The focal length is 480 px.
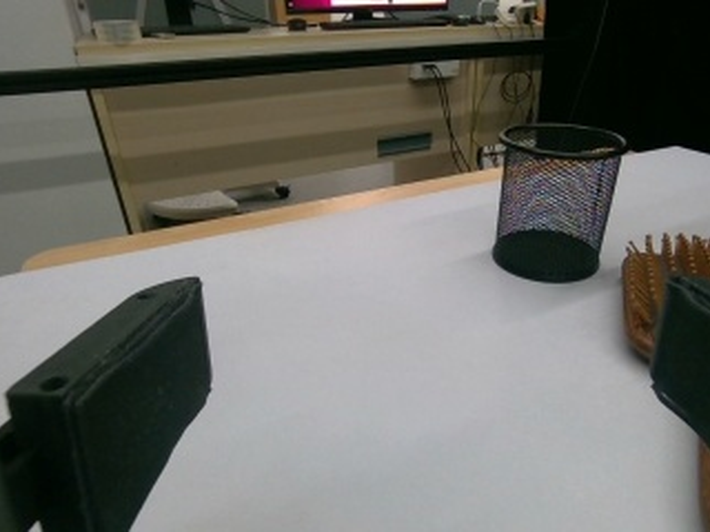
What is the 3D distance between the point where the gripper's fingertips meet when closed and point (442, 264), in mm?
275

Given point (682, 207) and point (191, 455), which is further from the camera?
point (682, 207)

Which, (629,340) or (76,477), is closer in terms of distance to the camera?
(76,477)

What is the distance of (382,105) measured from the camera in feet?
5.181

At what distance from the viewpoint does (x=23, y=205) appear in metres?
1.268

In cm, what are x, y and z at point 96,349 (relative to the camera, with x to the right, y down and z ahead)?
(-3.6, 1.1, 6.8)

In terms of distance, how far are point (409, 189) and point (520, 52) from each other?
95.6 centimetres

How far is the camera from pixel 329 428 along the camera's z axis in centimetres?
23.9

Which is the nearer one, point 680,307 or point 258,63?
point 680,307

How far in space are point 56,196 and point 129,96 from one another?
0.322 metres

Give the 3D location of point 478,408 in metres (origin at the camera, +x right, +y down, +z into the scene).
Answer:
(0.063, 0.073, 0.244)

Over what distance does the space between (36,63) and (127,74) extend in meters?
0.339

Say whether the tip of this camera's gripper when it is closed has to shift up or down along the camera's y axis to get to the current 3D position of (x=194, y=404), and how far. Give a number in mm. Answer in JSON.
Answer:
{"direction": "down", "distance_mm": 18}

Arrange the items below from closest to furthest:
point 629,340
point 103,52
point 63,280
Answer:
point 629,340 < point 63,280 < point 103,52

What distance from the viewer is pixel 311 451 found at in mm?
227

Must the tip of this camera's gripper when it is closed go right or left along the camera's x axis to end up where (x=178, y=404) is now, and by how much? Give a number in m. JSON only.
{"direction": "left", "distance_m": 0.045}

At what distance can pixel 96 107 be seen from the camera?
4.135 ft

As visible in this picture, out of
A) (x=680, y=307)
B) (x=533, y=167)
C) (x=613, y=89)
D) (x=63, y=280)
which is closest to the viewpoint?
(x=680, y=307)

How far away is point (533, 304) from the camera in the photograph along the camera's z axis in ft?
1.070

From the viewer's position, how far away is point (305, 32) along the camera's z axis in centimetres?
150.1

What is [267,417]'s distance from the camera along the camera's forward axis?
248 mm

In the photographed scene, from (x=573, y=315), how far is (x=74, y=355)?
30.6 centimetres

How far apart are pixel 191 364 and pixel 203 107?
141.9 centimetres

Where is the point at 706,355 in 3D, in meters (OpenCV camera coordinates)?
(0.058, 0.015, 0.076)

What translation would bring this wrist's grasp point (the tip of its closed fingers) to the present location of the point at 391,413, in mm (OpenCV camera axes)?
(3, 68, 132)

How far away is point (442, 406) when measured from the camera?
0.809ft

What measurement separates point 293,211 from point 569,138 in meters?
0.306
